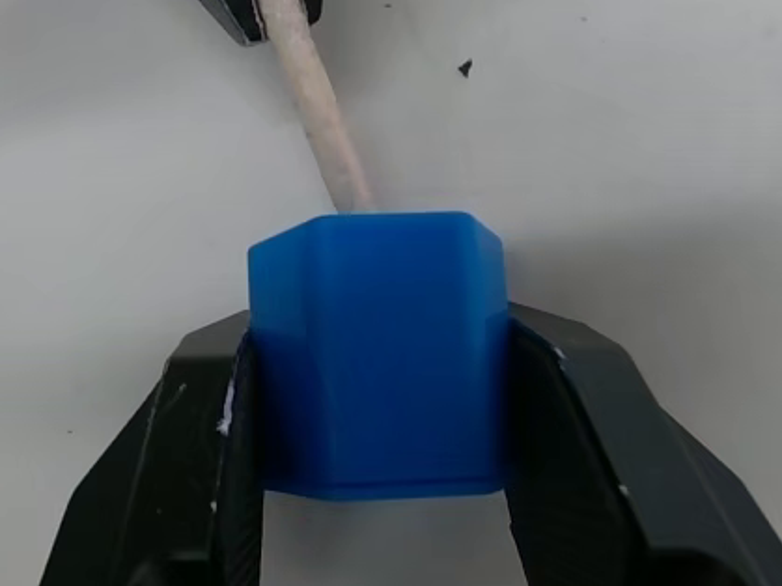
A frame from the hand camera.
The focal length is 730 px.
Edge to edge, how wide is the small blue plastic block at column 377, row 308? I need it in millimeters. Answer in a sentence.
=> The small blue plastic block at column 377, row 308 measures 28 mm across.
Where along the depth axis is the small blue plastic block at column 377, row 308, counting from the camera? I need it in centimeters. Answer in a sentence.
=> The range from the camera to the small blue plastic block at column 377, row 308 is 7.8 cm.
